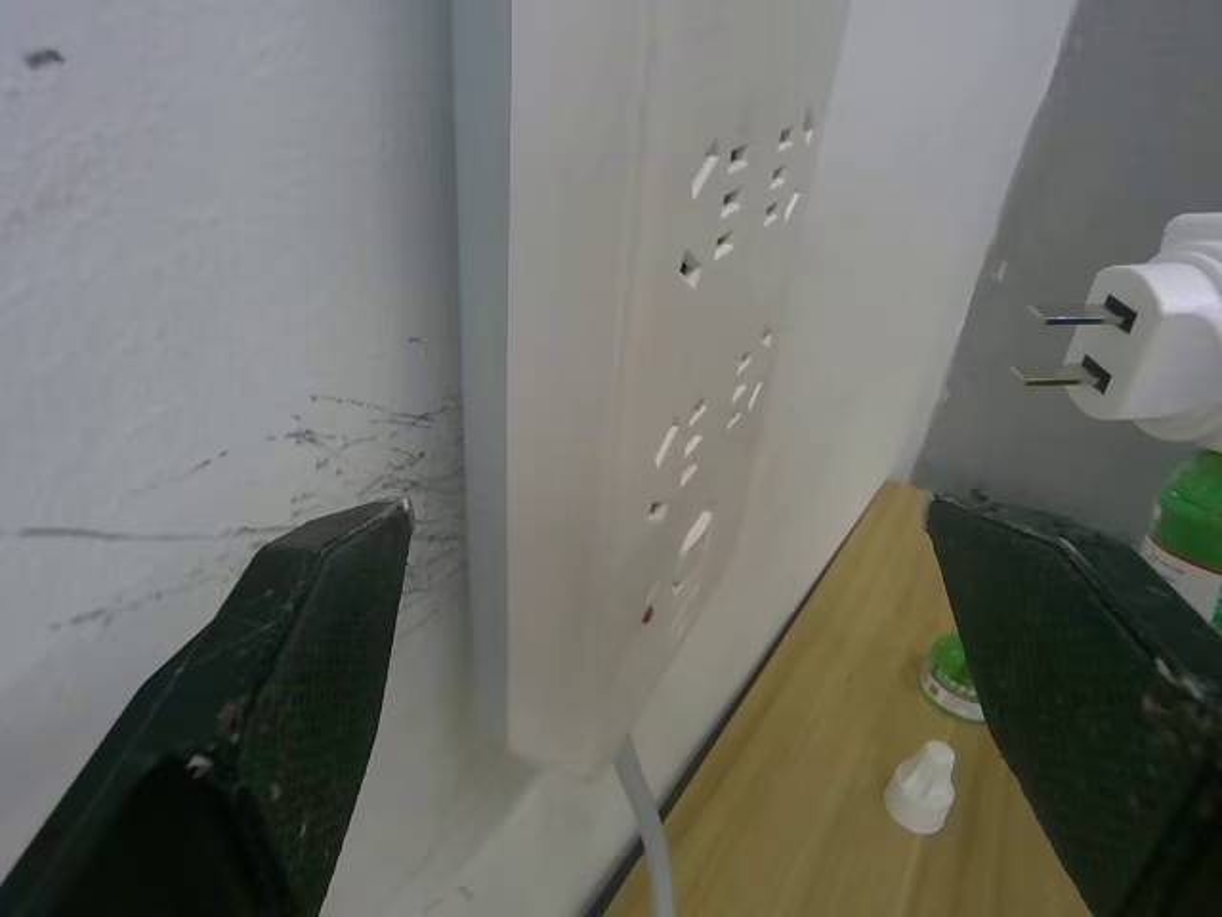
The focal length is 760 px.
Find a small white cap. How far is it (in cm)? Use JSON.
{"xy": [919, 789], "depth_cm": 32.3}
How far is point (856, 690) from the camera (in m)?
0.40
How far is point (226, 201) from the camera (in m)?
0.08
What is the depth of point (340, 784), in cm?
7.4
